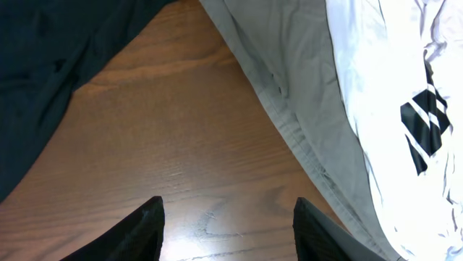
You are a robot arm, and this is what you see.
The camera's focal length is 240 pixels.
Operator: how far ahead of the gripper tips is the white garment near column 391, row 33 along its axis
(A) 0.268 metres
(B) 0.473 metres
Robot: A
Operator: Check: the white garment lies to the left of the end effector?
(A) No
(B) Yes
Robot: A
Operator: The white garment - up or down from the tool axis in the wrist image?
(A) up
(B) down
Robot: A
